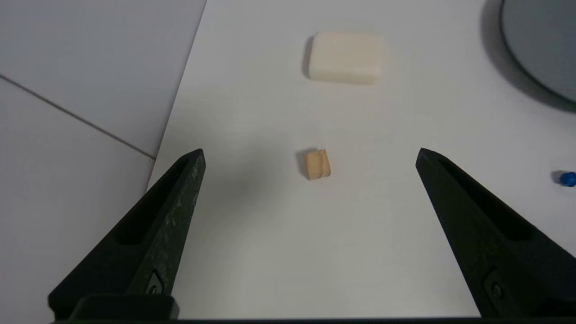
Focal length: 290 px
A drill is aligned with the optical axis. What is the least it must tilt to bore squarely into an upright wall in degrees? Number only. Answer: 73
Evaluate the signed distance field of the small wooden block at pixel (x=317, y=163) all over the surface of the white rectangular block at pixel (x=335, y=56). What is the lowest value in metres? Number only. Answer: 0.094
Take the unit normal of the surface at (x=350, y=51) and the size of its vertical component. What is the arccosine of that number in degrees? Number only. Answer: 1
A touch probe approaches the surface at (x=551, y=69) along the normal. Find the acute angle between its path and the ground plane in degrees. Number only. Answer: 72
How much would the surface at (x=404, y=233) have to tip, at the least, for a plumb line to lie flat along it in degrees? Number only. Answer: 90
